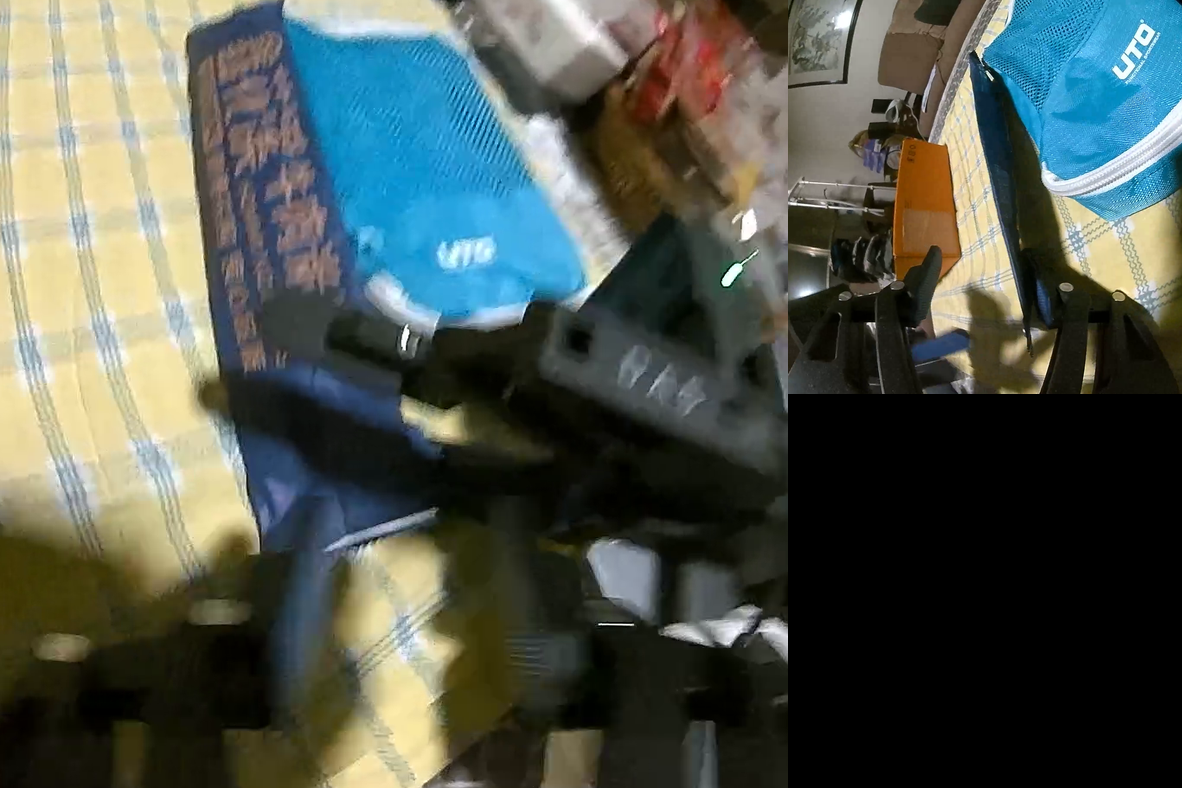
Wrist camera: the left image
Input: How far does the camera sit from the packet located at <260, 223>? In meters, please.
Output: Around 0.180 meters.
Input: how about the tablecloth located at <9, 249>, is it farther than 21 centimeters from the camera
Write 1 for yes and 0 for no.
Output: 0
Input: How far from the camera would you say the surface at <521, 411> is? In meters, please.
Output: About 0.122 meters.
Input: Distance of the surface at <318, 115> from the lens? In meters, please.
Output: Looks like 0.245 meters.
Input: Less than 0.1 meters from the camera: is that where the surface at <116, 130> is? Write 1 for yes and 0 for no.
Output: 0
